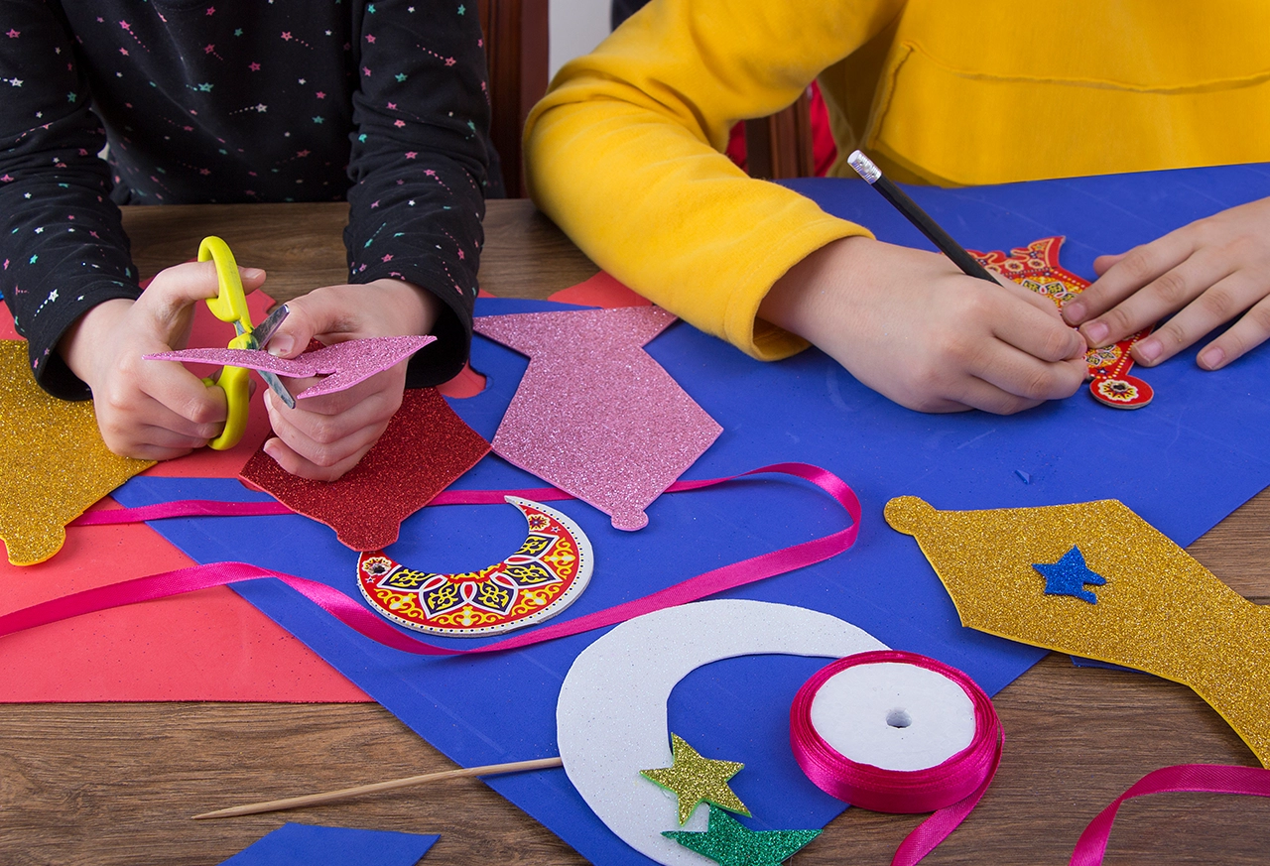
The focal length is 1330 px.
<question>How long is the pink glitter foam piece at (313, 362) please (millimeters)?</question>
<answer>It's about 137 millimeters long.</answer>
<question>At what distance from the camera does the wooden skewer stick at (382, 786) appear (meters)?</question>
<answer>About 0.530 meters.</answer>
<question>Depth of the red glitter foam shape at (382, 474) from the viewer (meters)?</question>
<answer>0.707 meters.</answer>
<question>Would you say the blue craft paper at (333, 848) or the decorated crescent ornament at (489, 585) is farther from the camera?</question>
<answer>That would be the decorated crescent ornament.</answer>
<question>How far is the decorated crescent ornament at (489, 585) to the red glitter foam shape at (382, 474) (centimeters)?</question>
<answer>Just about 11.2 centimeters.</answer>
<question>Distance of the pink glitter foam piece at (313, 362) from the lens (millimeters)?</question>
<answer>It's 650 millimeters away.</answer>
